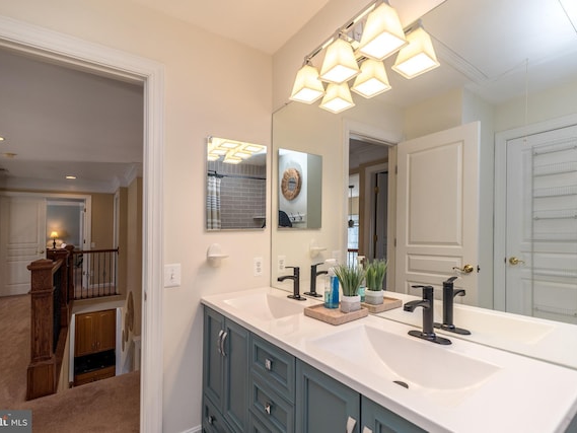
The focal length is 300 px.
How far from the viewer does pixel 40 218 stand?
667 cm

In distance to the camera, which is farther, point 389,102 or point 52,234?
point 52,234

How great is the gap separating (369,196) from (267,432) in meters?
1.19

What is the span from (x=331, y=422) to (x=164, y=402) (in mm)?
1256

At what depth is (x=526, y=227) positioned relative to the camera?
3.44 feet

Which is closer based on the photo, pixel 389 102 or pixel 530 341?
pixel 530 341

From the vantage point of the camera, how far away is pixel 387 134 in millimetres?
1514

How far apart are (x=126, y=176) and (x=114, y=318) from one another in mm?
3005

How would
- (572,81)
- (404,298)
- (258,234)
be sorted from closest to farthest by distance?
1. (572,81)
2. (404,298)
3. (258,234)

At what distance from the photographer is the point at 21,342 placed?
366 centimetres

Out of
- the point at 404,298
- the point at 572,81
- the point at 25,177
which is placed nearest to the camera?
the point at 572,81

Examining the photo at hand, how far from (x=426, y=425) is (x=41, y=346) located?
3.16 m

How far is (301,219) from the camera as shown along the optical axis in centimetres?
205

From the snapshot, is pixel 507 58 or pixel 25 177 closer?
pixel 507 58

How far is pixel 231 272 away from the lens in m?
1.97

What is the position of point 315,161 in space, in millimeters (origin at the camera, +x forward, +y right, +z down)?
(1978, 182, -367)

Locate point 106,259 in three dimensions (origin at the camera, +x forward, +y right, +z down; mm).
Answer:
(7108, -4400, 1029)

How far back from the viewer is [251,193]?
207cm

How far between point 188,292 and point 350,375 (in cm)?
123

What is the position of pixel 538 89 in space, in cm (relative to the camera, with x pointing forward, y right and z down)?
(104, 88, -44)

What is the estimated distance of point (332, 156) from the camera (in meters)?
1.86

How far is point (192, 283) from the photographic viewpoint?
1815 millimetres

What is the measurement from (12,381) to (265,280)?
2.62m
